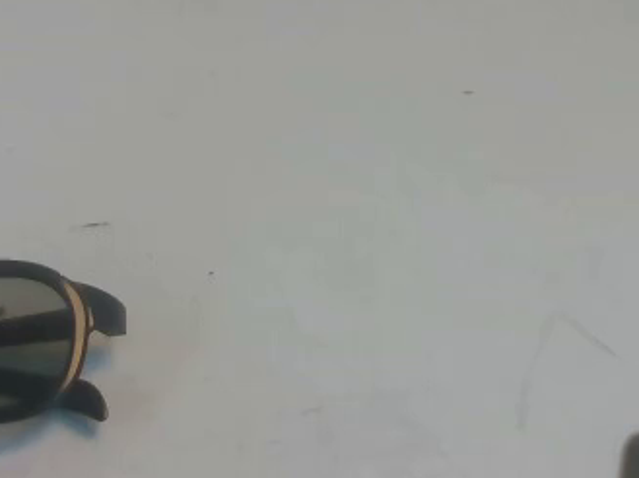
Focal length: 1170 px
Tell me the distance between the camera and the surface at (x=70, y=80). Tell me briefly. The camera is 49.2 cm from the surface at (x=70, y=80).
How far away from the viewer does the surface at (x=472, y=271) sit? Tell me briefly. 38.8 cm.
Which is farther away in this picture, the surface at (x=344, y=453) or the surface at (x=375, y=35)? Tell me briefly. That's the surface at (x=375, y=35).
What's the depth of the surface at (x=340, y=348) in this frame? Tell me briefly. Looks like 35.9 cm.
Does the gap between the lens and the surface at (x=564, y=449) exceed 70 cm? Nope
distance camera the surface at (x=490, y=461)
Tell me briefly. Somewhere near 32.2 cm.
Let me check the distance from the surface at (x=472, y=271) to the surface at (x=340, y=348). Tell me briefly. My estimate is 5.7 cm.
